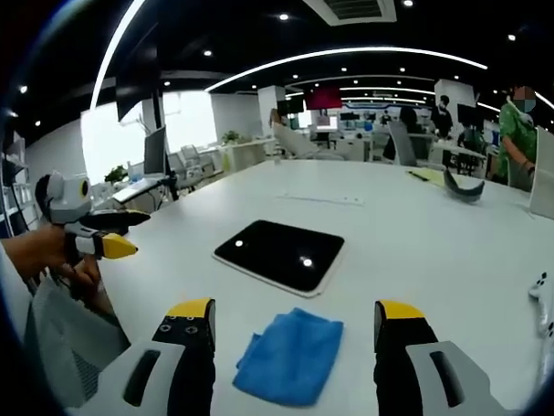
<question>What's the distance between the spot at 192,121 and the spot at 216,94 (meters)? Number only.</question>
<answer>1.25</answer>
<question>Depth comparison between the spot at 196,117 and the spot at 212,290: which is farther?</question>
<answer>spot at 196,117</answer>
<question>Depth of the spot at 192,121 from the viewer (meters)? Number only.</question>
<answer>4.48</answer>
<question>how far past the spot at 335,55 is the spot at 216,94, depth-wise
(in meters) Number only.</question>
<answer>1.41</answer>
